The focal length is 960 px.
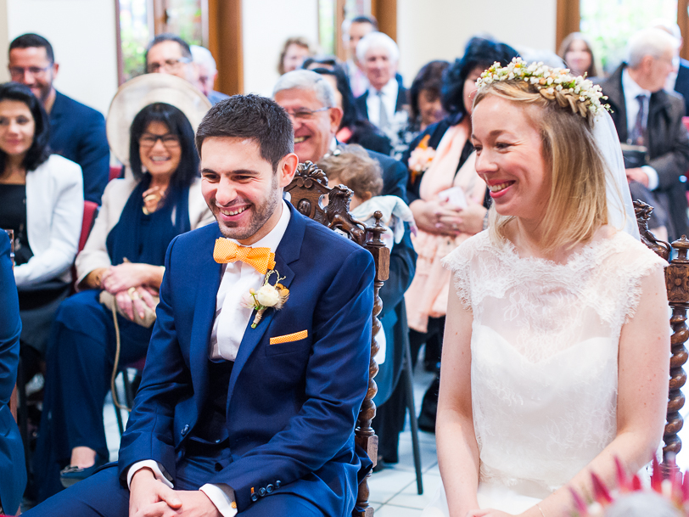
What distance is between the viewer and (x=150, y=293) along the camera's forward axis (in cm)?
333

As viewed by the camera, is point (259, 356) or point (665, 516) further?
point (259, 356)

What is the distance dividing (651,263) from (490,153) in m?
0.37

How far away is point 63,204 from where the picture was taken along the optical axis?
3728 millimetres

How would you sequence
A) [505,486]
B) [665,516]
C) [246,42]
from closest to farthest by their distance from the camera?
[665,516] < [505,486] < [246,42]

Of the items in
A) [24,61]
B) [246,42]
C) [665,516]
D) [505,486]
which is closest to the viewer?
[665,516]

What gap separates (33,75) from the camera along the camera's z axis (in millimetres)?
4407

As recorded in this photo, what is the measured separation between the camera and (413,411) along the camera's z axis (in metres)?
3.34

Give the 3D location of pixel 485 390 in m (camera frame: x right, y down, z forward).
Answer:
(0.28, 0.26, 1.89)

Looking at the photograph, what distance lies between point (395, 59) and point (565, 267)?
194 inches

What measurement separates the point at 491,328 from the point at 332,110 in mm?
1715

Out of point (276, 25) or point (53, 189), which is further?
point (276, 25)

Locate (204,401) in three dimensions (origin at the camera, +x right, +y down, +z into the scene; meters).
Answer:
(-0.31, 0.31, 2.09)

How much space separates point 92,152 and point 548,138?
10.7ft

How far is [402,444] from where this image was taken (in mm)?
3875

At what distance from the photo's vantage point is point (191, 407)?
82.8 inches

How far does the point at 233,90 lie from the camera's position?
6986 mm

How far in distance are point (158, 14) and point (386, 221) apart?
390 centimetres

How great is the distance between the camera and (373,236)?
2.33 meters

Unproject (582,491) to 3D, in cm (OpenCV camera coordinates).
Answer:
(42, 41, 167)

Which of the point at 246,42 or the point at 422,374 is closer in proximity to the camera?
the point at 422,374

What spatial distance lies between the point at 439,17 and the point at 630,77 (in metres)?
5.08

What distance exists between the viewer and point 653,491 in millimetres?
928
